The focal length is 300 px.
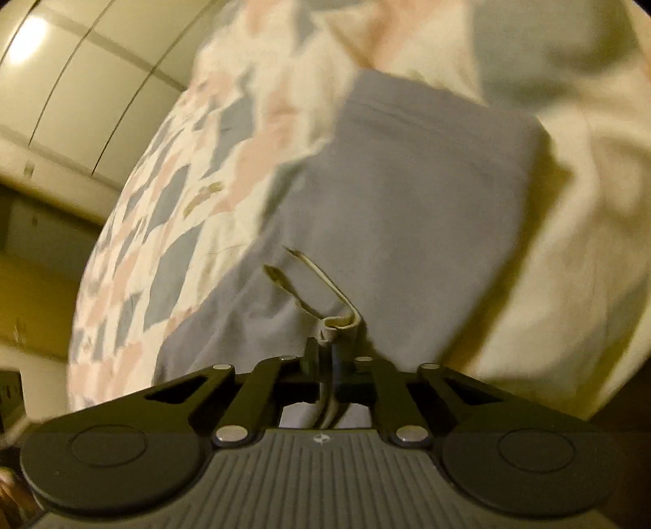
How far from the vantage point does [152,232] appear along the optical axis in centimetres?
57.4

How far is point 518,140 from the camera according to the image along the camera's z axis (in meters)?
0.112

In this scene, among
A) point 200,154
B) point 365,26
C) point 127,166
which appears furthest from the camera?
point 127,166

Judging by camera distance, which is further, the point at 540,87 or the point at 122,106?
the point at 122,106

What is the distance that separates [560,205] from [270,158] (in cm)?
28.1

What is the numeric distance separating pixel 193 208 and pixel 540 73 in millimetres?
435

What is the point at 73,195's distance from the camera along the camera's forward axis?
1.629m

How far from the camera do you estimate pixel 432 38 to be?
0.154 m

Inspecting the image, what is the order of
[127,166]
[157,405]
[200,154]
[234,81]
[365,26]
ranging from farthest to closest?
[127,166], [200,154], [234,81], [365,26], [157,405]

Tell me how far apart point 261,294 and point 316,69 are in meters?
0.224

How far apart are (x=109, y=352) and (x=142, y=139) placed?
5.631 ft

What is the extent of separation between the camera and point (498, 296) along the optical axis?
129mm

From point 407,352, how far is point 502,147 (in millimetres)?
111

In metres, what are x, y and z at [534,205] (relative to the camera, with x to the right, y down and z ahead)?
(0.097, -0.034, 0.116)

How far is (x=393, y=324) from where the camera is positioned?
0.495 feet

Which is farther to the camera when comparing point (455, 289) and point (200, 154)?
point (200, 154)

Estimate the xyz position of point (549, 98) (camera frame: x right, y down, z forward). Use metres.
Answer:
(0.117, -0.095, 0.107)

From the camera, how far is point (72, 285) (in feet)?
6.617

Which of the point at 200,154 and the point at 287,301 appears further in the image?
the point at 200,154

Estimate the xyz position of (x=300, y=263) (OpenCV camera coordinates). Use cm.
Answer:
(-1.7, -1.0, 19.4)

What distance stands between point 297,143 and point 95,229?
3.547 m

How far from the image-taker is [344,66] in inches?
8.92

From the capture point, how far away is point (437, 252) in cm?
14.3
